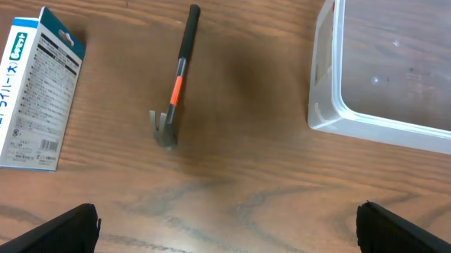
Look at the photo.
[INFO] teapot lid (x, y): Not in frame.
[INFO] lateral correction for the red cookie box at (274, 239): Red cookie box not found.
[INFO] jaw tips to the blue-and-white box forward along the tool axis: 14.1 cm.
